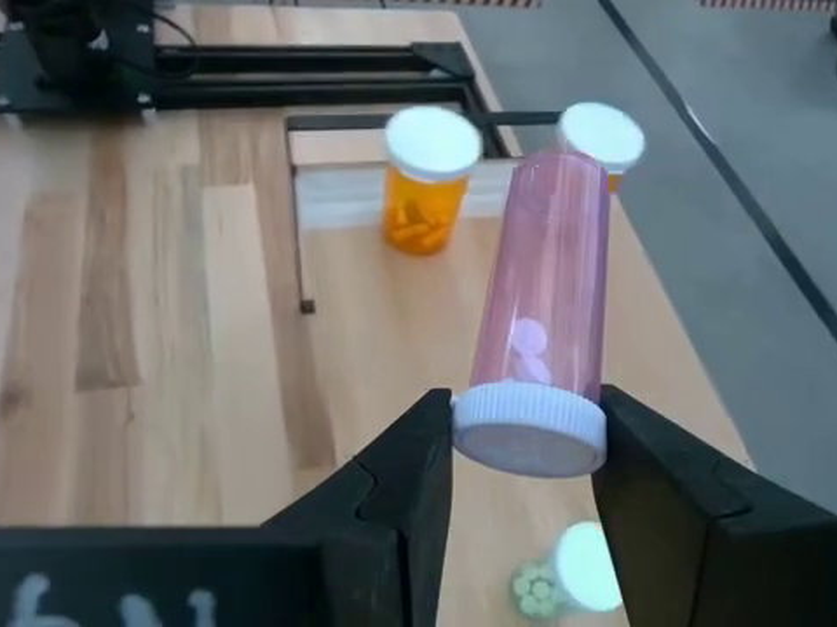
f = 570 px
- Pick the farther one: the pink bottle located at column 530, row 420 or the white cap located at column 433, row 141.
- The white cap is the farther one.
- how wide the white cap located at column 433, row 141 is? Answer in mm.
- Maybe 45 mm.
